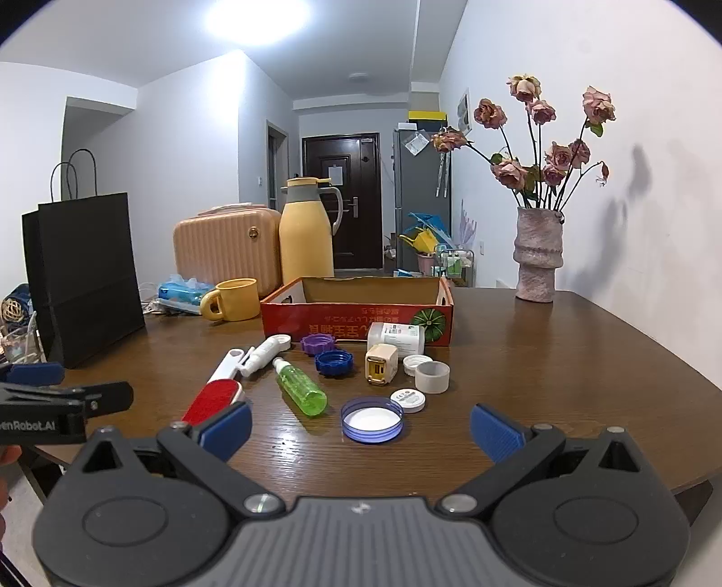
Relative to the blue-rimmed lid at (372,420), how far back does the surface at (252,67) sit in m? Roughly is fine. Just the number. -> 2.3
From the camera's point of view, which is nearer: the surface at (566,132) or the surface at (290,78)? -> surface at (566,132)
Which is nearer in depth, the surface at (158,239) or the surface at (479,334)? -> surface at (479,334)
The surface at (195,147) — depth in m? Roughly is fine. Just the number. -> 2.7
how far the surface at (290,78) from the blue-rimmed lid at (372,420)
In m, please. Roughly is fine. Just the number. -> 4.4
